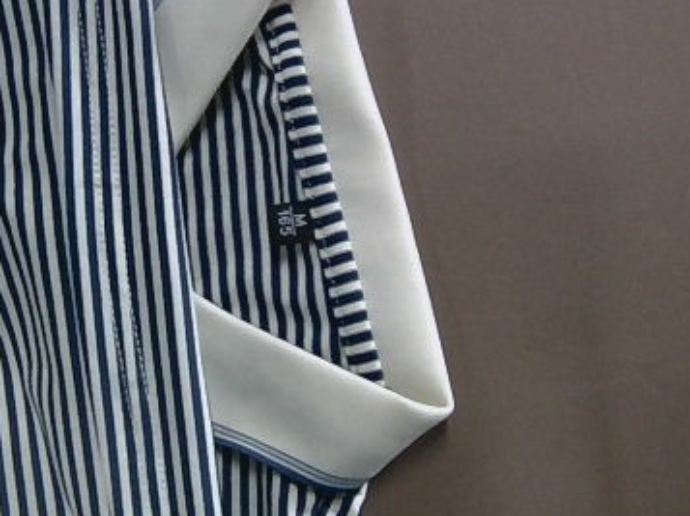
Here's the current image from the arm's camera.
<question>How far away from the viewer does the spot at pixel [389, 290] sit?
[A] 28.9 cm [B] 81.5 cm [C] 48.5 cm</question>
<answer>A</answer>
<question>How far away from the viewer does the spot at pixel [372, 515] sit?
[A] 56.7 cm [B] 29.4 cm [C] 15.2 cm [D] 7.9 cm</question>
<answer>B</answer>
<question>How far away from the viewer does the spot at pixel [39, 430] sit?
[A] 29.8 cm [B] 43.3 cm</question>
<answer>A</answer>
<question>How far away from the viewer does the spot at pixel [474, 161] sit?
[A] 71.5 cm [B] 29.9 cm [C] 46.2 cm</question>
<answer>B</answer>
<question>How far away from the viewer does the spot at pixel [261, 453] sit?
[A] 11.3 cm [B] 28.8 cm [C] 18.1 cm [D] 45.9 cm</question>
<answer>B</answer>
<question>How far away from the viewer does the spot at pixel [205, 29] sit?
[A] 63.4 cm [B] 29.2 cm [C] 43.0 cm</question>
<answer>B</answer>
